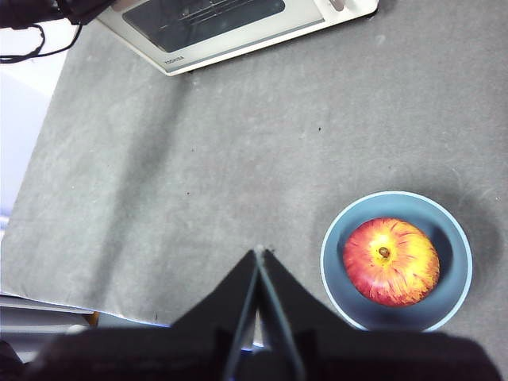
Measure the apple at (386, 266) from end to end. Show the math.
True span ≈ 6.9 cm
Edge pixels: (361, 292), (421, 231)
Span in the image = sqrt((421 - 361)^2 + (292 - 231)^2) = 86 px
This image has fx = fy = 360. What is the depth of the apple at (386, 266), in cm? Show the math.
Depth = focal length * true span / span in the image = 360 * 6.9 / 86 = 28.9 cm
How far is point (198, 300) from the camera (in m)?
0.460
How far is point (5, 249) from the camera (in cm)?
79.3
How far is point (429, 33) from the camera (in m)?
0.404
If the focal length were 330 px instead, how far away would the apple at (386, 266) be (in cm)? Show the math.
Depth = focal length * true span / span in the image = 330 * 6.9 / 86 = 26.5 cm
